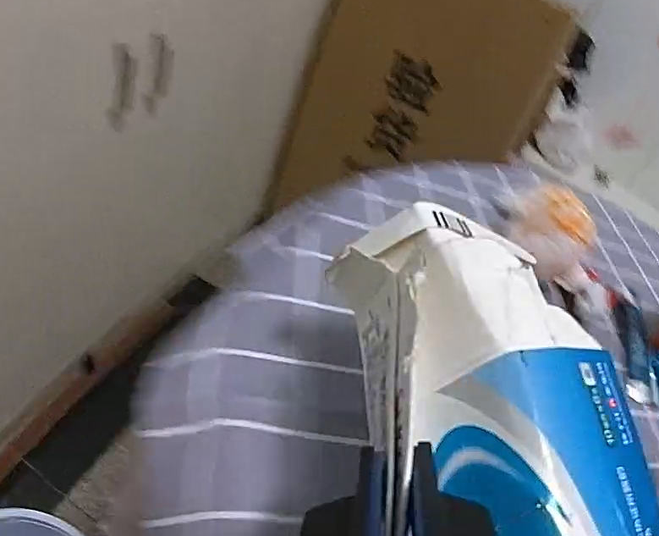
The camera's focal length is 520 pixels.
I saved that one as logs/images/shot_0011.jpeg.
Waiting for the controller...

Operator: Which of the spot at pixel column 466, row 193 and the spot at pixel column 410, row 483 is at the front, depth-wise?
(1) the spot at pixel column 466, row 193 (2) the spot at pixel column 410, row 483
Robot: (2) the spot at pixel column 410, row 483
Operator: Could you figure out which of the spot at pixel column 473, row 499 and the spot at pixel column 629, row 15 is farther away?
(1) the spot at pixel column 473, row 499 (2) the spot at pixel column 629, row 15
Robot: (2) the spot at pixel column 629, row 15
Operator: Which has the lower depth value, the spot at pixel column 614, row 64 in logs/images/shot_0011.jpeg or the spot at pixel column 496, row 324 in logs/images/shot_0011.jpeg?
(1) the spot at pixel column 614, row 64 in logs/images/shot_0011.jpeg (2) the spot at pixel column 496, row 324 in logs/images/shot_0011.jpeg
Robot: (2) the spot at pixel column 496, row 324 in logs/images/shot_0011.jpeg
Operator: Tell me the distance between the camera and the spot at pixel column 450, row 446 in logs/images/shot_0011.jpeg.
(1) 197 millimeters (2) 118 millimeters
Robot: (2) 118 millimeters
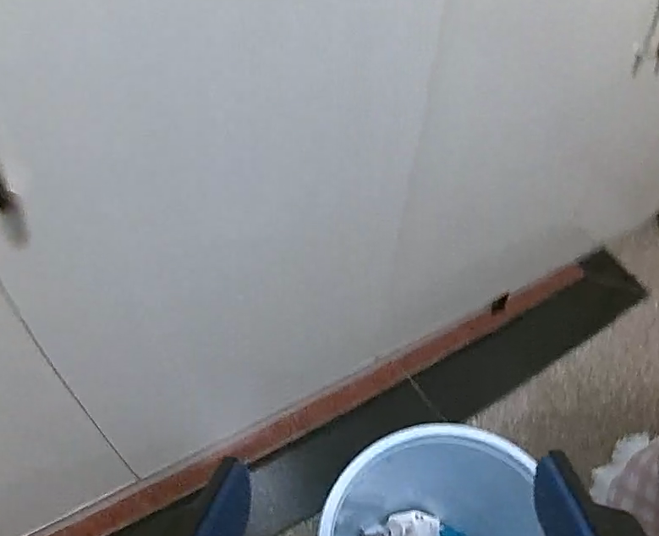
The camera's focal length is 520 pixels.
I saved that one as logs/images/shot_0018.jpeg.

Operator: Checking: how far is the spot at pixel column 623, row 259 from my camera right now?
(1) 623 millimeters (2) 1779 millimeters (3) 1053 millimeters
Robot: (3) 1053 millimeters
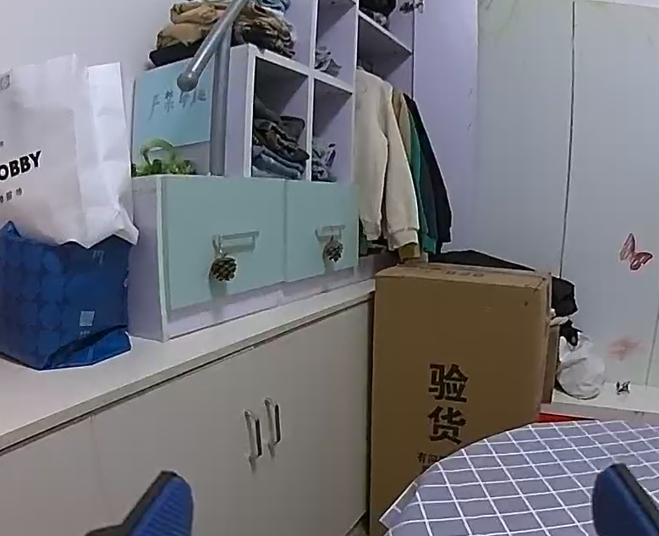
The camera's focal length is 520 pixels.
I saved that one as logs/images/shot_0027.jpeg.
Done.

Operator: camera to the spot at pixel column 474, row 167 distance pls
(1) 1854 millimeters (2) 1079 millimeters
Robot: (1) 1854 millimeters
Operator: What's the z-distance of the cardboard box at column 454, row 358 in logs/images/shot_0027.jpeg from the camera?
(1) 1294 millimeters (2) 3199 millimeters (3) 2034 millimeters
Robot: (1) 1294 millimeters
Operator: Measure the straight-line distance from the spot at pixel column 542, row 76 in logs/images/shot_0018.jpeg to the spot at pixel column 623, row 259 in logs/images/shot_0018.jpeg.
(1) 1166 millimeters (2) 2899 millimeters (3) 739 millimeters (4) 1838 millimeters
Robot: (3) 739 millimeters
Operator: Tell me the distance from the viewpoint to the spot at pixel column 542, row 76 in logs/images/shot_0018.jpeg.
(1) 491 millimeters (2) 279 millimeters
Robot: (1) 491 millimeters
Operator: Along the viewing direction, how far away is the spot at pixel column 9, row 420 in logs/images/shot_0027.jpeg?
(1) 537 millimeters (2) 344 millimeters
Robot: (1) 537 millimeters
